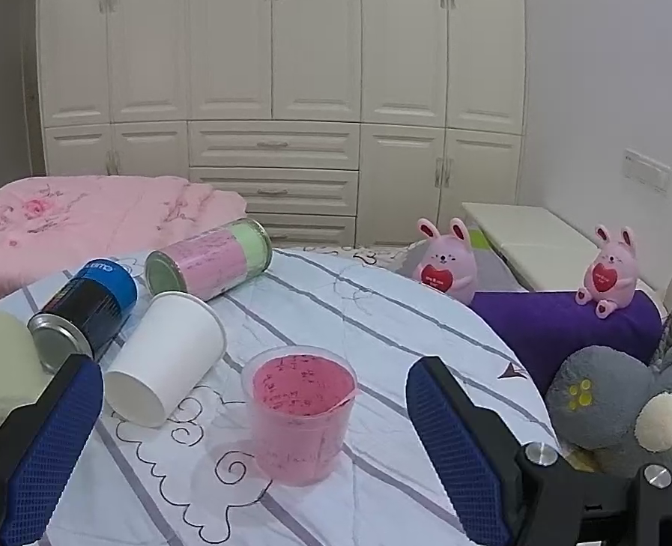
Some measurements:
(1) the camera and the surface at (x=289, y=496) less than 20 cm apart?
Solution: no
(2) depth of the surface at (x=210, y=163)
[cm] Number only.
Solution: 202.5
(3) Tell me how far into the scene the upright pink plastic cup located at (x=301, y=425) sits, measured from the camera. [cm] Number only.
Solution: 23.0
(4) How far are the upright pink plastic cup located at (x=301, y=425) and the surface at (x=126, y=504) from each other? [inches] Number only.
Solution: 4.6
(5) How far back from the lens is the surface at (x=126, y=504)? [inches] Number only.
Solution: 8.9
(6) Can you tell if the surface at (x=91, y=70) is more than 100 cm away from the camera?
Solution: yes
